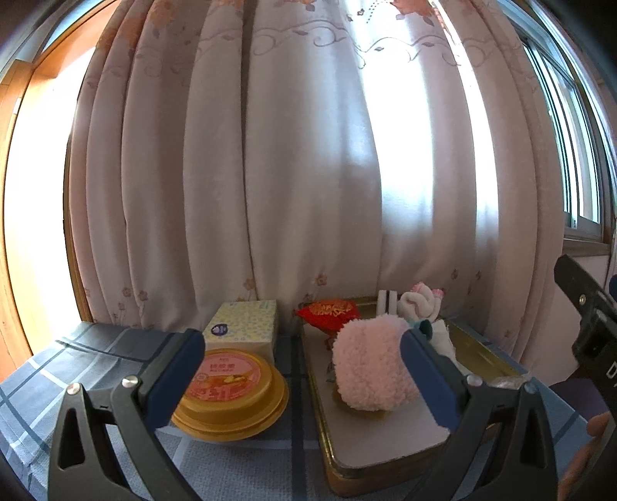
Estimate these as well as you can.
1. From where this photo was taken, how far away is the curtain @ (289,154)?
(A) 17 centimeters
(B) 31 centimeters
B
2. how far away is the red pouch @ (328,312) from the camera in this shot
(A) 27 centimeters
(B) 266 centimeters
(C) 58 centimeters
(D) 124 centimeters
A
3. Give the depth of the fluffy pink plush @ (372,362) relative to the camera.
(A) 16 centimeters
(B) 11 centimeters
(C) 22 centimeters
A
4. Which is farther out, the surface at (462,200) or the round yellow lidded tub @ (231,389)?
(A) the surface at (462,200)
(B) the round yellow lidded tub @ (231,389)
A
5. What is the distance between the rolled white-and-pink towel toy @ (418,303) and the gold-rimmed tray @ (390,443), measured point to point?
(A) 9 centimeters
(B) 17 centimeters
B
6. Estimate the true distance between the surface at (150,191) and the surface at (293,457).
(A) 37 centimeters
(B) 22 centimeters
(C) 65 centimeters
A
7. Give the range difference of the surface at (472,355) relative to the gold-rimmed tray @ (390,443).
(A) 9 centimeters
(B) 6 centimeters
B
